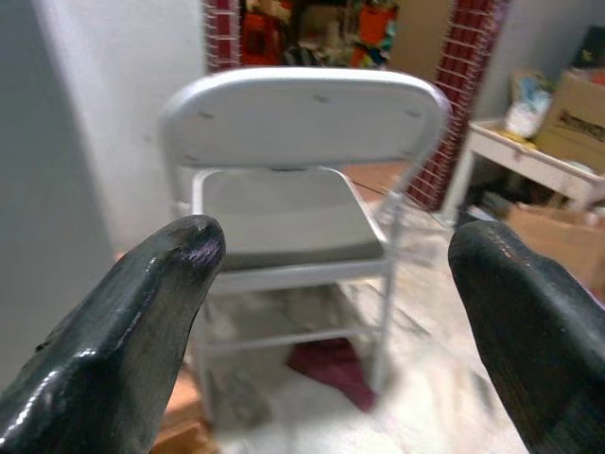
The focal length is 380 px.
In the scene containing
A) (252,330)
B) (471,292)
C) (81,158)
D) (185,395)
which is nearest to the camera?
(471,292)

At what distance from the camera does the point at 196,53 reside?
0.857 m

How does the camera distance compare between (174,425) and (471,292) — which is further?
(174,425)

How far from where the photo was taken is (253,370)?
3.043ft

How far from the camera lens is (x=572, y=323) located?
2.40 inches

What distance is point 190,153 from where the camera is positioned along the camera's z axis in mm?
545

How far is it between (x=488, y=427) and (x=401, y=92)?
30.48 inches

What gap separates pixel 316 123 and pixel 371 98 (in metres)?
0.082

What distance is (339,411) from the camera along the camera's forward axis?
0.859 m

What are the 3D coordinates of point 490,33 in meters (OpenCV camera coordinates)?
(0.619, -0.622, 1.252)

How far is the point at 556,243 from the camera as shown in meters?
0.980

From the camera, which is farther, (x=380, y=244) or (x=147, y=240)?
(x=380, y=244)

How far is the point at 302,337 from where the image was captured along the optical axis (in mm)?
824

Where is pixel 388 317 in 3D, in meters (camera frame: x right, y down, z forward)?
(0.187, 0.207, 0.834)

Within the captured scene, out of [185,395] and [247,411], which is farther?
[247,411]

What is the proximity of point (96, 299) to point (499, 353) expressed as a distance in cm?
7.9

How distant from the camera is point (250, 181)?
0.911 meters

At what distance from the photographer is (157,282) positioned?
67mm

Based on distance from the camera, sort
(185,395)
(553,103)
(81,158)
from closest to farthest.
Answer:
(81,158) < (185,395) < (553,103)

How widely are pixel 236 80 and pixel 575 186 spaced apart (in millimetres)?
1122

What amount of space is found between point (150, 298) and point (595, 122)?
150.4cm

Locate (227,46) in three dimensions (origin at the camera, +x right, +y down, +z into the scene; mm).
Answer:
(-170, -399, 865)

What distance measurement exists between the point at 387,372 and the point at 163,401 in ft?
3.162
